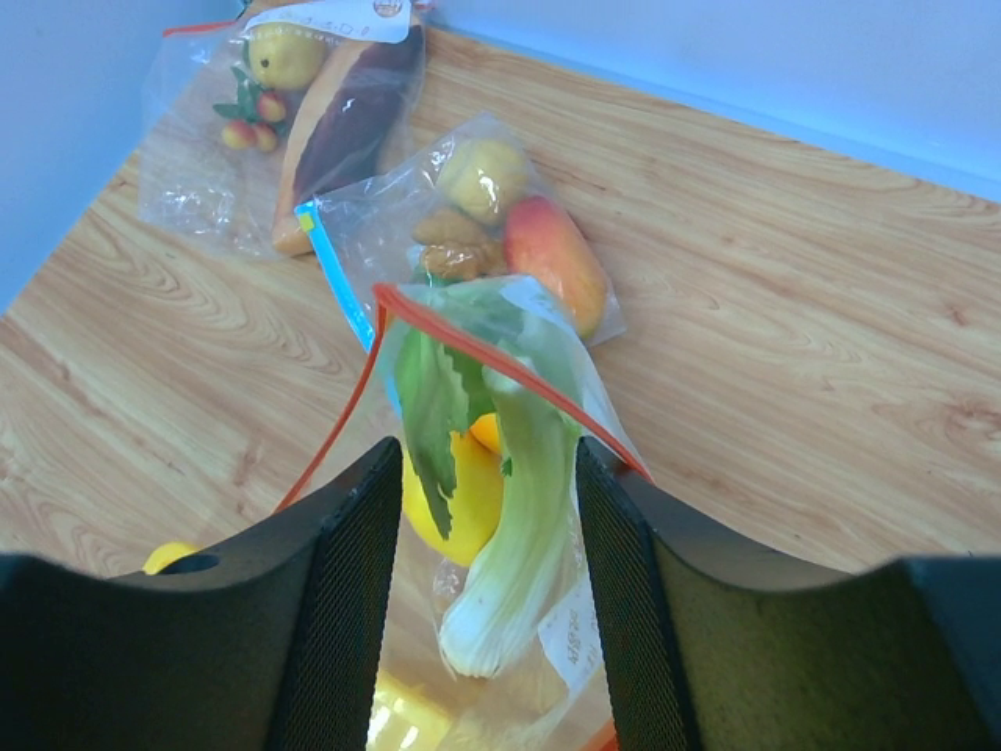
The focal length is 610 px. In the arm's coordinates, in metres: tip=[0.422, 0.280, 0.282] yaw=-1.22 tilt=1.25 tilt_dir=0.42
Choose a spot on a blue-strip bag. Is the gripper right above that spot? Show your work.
Blue-strip bag: pixel (468, 204)
Going straight down, the gripper lands at: (579, 552)
Error right in the image: about -0.059 m
Error up in the image: about 0.231 m
Image right, in the arm's axes = (cos(yaw), sin(yaw)) = (cos(-1.22), sin(-1.22)) = (0.344, -0.939)
Image up, in the arm's axes = (-sin(yaw), cos(yaw)) = (0.939, 0.344)
Move = error right * image right + error up * image up = -0.059 * (0.344, -0.939) + 0.231 * (0.939, 0.344) = (0.197, 0.135) m
New position = tip + move = (0.422, 0.280) + (0.197, 0.135) = (0.619, 0.415) m
Length of the move = sqrt(0.197^2 + 0.135^2) = 0.239 m
Lined up (within 0.02 m)? 0.239 >= 0.02, so no
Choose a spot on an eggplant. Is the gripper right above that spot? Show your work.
Eggplant: pixel (341, 116)
Going straight down, the gripper lands at: (579, 552)
Error right in the image: about -0.169 m
Error up in the image: about 0.340 m
Image right, in the arm's axes = (cos(yaw), sin(yaw)) = (cos(-1.22), sin(-1.22)) = (0.344, -0.939)
Image up, in the arm's axes = (-sin(yaw), cos(yaw)) = (0.939, 0.344)
Move = error right * image right + error up * image up = -0.169 * (0.344, -0.939) + 0.340 * (0.939, 0.344) = (0.261, 0.276) m
New position = tip + move = (0.422, 0.280) + (0.261, 0.276) = (0.683, 0.556) m
Length of the move = sqrt(0.261^2 + 0.276^2) = 0.380 m
Lined up (within 0.02 m)? 0.380 >= 0.02, so no
